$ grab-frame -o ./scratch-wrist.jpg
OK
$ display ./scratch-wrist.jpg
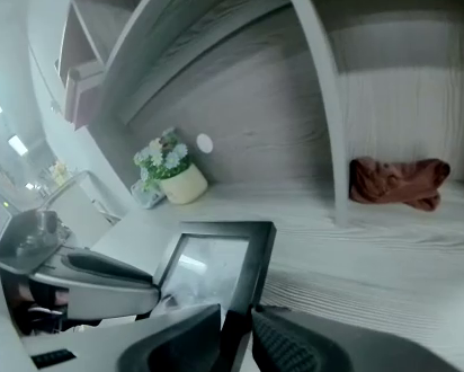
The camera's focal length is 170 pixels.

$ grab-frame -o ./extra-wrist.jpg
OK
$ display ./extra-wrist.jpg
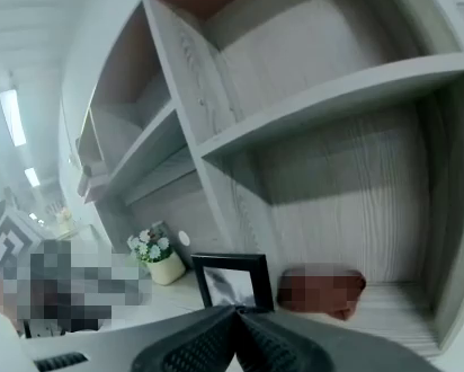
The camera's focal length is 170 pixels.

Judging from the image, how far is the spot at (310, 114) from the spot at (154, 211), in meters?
Roughly 0.543 metres.
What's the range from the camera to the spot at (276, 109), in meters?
Estimated at 0.133 metres.
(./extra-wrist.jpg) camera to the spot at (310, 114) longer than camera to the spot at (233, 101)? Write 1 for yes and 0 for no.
0
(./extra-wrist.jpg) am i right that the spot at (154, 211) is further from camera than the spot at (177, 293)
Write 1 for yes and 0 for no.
1
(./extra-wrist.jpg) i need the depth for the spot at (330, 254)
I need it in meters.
Its depth is about 0.252 metres.
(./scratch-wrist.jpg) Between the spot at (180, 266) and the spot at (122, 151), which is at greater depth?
Probably the spot at (122, 151).
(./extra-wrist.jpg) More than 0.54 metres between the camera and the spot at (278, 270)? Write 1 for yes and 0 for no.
0
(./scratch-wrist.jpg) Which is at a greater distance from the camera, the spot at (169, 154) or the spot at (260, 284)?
The spot at (169, 154) sits farther back.
